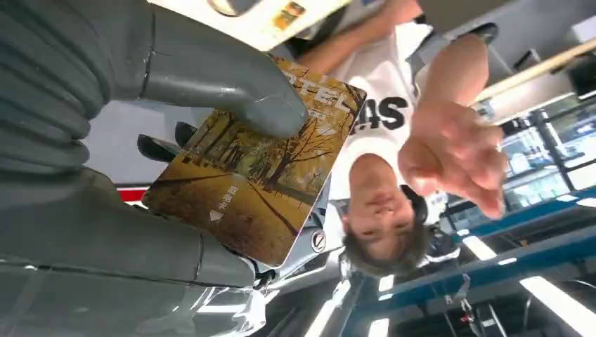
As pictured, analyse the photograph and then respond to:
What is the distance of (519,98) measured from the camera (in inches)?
89.25

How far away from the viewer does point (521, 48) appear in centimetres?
207.9

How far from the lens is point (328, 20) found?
2.363 ft

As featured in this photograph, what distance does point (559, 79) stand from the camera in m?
2.163

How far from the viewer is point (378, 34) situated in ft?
2.386

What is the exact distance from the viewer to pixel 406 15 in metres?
0.705
